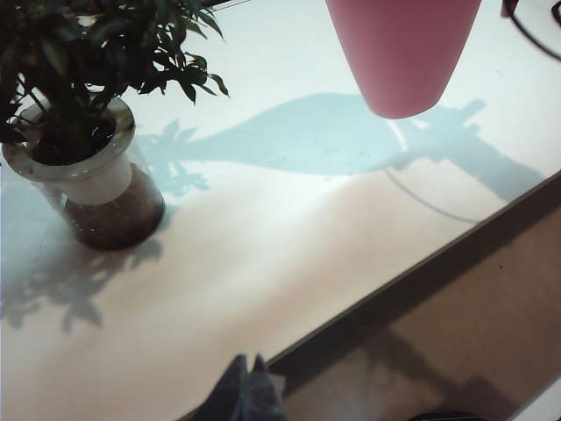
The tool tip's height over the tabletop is 30 centimeters.
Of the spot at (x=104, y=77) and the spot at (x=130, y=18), the spot at (x=130, y=18) is higher.
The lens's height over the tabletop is 40 centimeters.
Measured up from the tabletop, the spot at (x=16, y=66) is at 22 centimeters.
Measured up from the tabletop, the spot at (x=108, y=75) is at 20 centimeters.
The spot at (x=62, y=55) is 22 centimeters above the tabletop.
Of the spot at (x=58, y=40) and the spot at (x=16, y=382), the spot at (x=16, y=382) is lower.
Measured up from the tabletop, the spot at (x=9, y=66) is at 23 centimeters.
